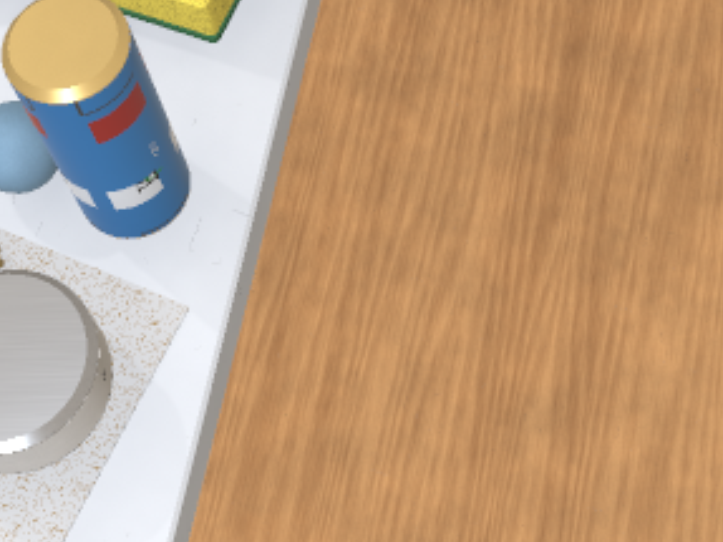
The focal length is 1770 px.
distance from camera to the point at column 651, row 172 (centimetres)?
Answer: 166.8 cm
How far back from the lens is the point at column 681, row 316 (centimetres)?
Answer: 160.7 cm
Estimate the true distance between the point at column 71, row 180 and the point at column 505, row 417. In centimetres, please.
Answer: 88.0 cm
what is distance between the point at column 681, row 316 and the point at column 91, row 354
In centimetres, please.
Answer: 94.8 cm
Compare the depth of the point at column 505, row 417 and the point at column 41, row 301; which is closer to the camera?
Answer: the point at column 41, row 301
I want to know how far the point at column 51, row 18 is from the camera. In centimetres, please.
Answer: 70.0 cm
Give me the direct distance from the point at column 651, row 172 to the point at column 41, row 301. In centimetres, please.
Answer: 100.2 cm
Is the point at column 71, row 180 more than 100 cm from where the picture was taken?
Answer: no
